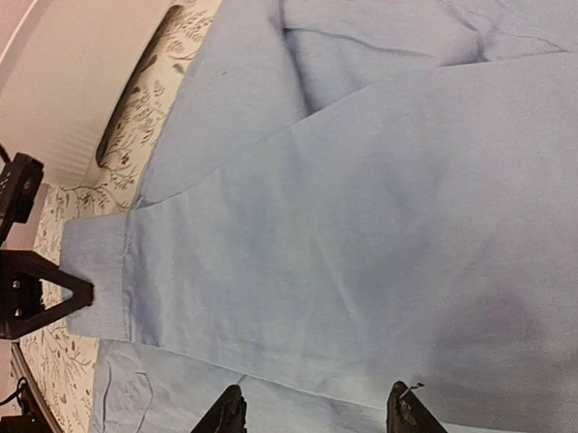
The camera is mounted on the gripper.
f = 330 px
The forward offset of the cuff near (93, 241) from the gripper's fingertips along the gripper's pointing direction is 130 millimeters.
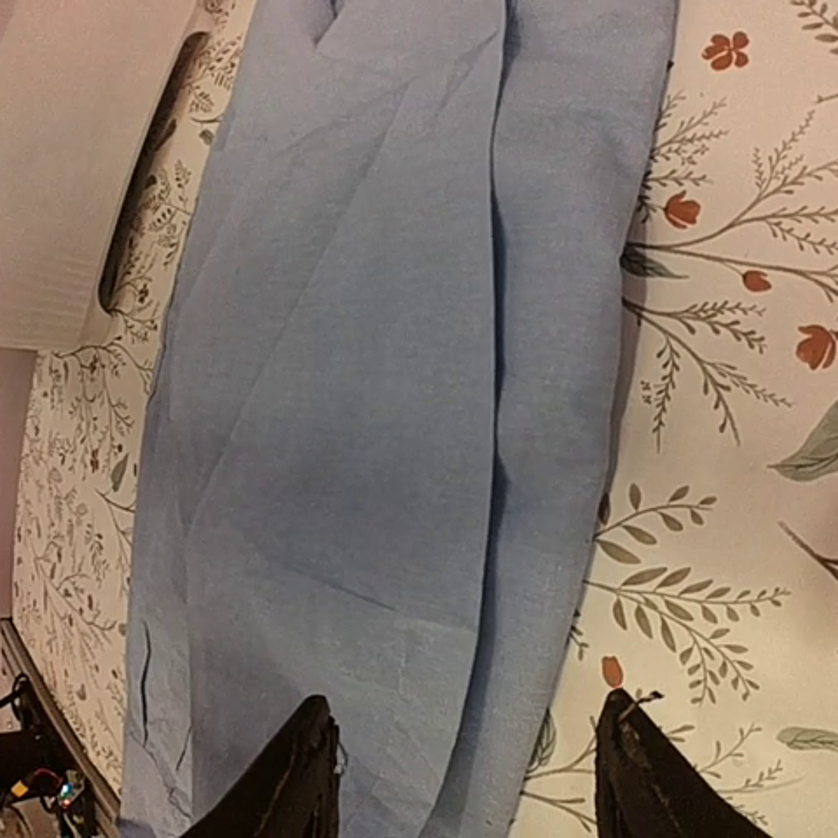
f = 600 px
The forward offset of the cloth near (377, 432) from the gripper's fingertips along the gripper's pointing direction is 107 millimeters.
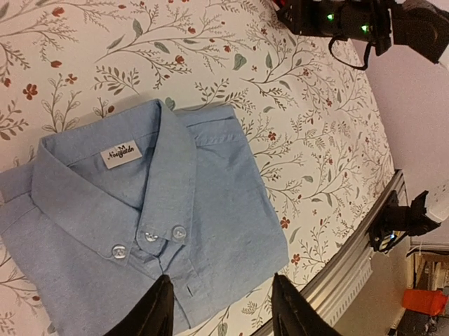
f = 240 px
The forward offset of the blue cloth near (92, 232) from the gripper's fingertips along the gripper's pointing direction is 66 millimeters.
